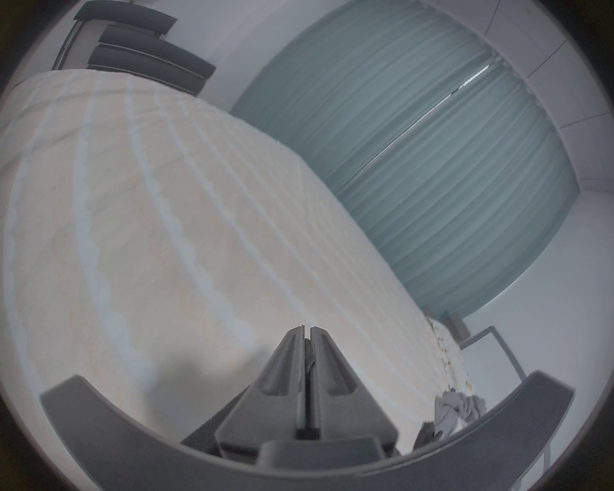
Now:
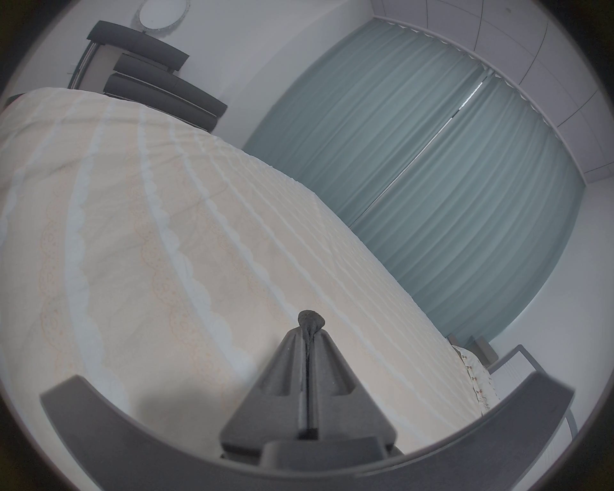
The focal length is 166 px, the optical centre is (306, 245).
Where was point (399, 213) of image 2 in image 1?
[387, 182]
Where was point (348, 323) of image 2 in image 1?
[308, 267]
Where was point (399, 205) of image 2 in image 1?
[387, 175]
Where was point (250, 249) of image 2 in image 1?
[222, 197]
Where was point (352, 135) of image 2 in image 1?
[345, 100]
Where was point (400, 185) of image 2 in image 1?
[390, 155]
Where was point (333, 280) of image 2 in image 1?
[301, 232]
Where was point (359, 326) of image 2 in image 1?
[320, 273]
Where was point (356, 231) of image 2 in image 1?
[343, 197]
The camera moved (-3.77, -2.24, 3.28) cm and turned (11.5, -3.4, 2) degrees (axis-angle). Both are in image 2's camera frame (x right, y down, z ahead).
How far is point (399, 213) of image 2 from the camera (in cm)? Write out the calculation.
Match in image 1: (387, 182)
Lens distortion: too large to triangulate
Depth ≈ 119.3 cm
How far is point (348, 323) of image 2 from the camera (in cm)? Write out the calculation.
Match in image 1: (308, 267)
Lens distortion: too large to triangulate
Depth ≈ 21.5 cm
